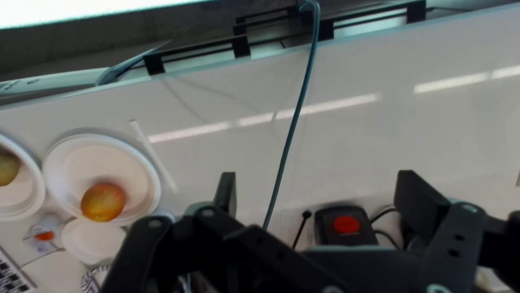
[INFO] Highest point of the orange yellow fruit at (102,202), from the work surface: 5.7 cm
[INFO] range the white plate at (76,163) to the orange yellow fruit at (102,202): 9.6 cm
